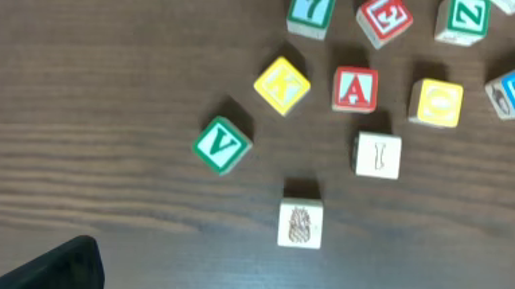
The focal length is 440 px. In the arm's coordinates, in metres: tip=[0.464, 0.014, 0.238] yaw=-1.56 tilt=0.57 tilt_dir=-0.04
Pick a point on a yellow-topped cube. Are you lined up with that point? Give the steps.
Yellow-topped cube: pixel (437, 96)
Going straight down, the gripper lands at: (296, 186)
Gap right in the picture ≈ 0.101 m
Gap up in the picture ≈ 0.067 m
Picture right, in the arm's axes = (cos(yaw), sin(yaw)) = (cos(-1.56), sin(-1.56)) = (0.011, -1.000)
Picture up, in the arm's axes = (-sin(yaw), cos(yaw)) = (1.000, 0.011)
Move = gap right * picture right + gap up * picture up = 0.101 * (0.011, -1.000) + 0.067 * (1.000, 0.011) = (0.068, -0.100) m
New position = tip + move = (0.464, 0.014) + (0.068, -0.100) = (0.532, -0.086) m
Length of the move = sqrt(0.068^2 + (-0.100)^2) = 0.121 m
Lined up (within 0.02 m)? 0.121 >= 0.02, so no
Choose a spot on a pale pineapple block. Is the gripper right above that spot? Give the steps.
Pale pineapple block: pixel (300, 213)
Going straight down, the gripper lands at: (296, 186)
Gap right in the picture ≈ 0.003 m
Gap up in the picture ≈ -0.016 m
Picture right, in the arm's axes = (cos(yaw), sin(yaw)) = (cos(-1.56), sin(-1.56)) = (0.011, -1.000)
Picture up, in the arm's axes = (-sin(yaw), cos(yaw)) = (1.000, 0.011)
Move = gap right * picture right + gap up * picture up = 0.003 * (0.011, -1.000) + (-0.016) * (1.000, 0.011) = (-0.016, -0.003) m
New position = tip + move = (0.464, 0.014) + (-0.016, -0.003) = (0.448, 0.011) m
Length of the move = sqrt((-0.016)^2 + (-0.003)^2) = 0.016 m
Lined up (within 0.02 m)? 0.016 < 0.02, so yes
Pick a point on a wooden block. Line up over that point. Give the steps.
Wooden block: pixel (283, 85)
Going straight down, the gripper lands at: (296, 186)
Gap right in the picture ≈ -0.010 m
Gap up in the picture ≈ 0.073 m
Picture right, in the arm's axes = (cos(yaw), sin(yaw)) = (cos(-1.56), sin(-1.56)) = (0.011, -1.000)
Picture up, in the arm's axes = (-sin(yaw), cos(yaw)) = (1.000, 0.011)
Move = gap right * picture right + gap up * picture up = -0.010 * (0.011, -1.000) + 0.073 * (1.000, 0.011) = (0.073, 0.011) m
New position = tip + move = (0.464, 0.014) + (0.073, 0.011) = (0.537, 0.025) m
Length of the move = sqrt(0.073^2 + 0.011^2) = 0.074 m
Lined up already (within 0.02 m)? 0.074 >= 0.02, so no
